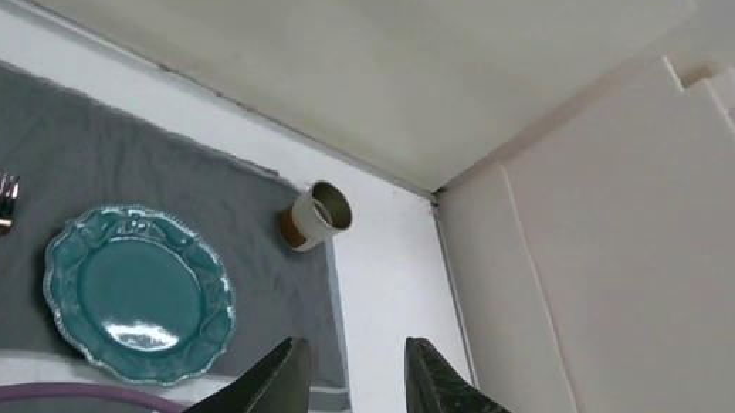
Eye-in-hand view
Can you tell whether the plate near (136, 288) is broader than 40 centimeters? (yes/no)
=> no
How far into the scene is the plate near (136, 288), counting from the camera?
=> Roughly 58.5 centimeters from the viewpoint.
